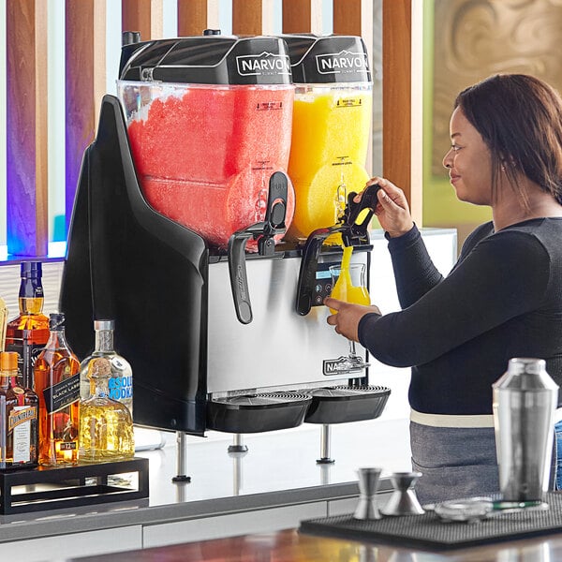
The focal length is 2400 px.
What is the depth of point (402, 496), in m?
4.10
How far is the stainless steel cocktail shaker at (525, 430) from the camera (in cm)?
412.4
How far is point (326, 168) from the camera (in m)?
4.91
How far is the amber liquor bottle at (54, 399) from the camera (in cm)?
469.7
